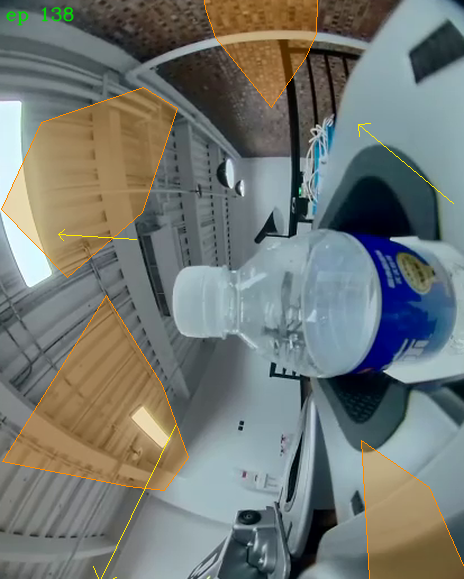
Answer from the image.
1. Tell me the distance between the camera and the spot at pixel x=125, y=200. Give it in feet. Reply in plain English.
It's 5.0 feet away.
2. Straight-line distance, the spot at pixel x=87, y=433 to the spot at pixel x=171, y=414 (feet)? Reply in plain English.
Straight line: 6.4 feet.
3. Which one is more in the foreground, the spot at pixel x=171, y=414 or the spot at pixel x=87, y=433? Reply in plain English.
The spot at pixel x=87, y=433 is closest.
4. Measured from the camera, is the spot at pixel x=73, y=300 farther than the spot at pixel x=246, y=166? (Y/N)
N
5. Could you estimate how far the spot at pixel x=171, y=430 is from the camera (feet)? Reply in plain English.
About 8.5 feet from the camera.
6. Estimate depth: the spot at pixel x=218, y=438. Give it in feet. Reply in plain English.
It's roughly 8.4 feet from the lens.
